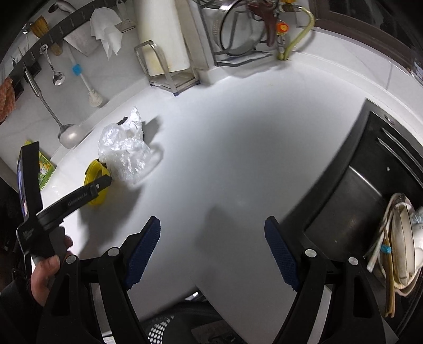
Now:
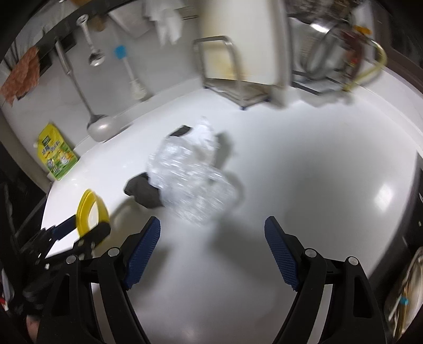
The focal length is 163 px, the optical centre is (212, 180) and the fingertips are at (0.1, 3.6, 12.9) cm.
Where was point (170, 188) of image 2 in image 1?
[112, 161]
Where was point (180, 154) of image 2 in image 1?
[114, 134]
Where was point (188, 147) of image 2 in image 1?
[120, 129]
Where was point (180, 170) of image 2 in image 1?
[116, 146]
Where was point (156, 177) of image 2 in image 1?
[102, 155]
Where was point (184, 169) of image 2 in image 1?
[118, 145]
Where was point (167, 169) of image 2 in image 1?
[108, 147]
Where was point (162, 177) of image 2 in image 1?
[106, 154]
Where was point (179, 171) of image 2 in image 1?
[115, 147]
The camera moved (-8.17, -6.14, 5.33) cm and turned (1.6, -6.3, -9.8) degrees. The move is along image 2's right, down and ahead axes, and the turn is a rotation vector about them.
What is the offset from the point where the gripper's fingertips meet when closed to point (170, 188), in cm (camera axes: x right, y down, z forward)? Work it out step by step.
In image 1: (112, 161)
Lens distortion: too large to triangulate
Estimated depth: about 19.5 cm
Right of the camera: about -5.2 cm
Down from the camera: about 1.0 cm
From the fingertips = (right, down, depth) - fingertips = (-5.2, 1.0, 19.5) - (0.1, 3.6, 12.9) = (-5.3, -2.6, 6.6) cm
Would closing now pinch that exact spot? no
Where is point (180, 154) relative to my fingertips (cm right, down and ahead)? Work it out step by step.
In image 1: (114, 134)
Lens distortion: too large to triangulate
Estimated depth: about 18.4 cm
Right of the camera = (x - centre x) * depth / focal length = (180 - 212) * 18.4 / 163 = -3.6 cm
Down from the camera = (y - centre y) * depth / focal length = (154 - 180) * 18.4 / 163 = -2.9 cm
From the fingertips = (right, down, depth) - fingertips = (-3.6, -2.9, 18.4) - (0.1, 3.6, 12.9) = (-3.7, -6.5, 5.5) cm
Would closing now pinch that exact spot? no
